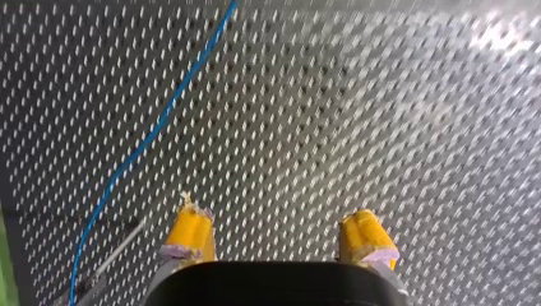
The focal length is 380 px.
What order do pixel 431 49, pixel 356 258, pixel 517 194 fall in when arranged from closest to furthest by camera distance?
1. pixel 356 258
2. pixel 431 49
3. pixel 517 194

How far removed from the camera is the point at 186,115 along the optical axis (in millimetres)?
433

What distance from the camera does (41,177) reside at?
19.38 inches

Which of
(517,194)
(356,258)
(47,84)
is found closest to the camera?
(356,258)

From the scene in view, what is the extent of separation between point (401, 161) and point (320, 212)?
10.7 cm

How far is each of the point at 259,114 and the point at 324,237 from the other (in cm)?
16.7

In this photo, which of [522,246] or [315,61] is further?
[522,246]

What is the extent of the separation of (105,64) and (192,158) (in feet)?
0.460

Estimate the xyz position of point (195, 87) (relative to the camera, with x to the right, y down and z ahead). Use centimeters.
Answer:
(-8.3, -8.4, 42.0)

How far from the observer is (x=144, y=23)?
1.319 ft

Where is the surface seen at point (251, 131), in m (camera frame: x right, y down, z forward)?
(-0.022, -0.035, 0.427)

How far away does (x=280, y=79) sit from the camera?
0.401m

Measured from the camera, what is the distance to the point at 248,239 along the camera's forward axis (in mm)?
477

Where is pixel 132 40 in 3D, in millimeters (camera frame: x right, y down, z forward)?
(-149, -132, 410)

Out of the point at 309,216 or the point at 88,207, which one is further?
the point at 88,207

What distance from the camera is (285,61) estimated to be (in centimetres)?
39.3

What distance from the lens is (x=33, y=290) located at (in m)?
0.563

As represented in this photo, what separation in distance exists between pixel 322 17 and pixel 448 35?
0.119 m

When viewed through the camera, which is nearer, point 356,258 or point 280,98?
point 356,258

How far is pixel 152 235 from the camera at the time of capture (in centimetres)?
49.7

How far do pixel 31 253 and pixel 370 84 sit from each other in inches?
19.89

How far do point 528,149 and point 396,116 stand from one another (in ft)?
0.442

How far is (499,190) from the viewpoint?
1.337ft
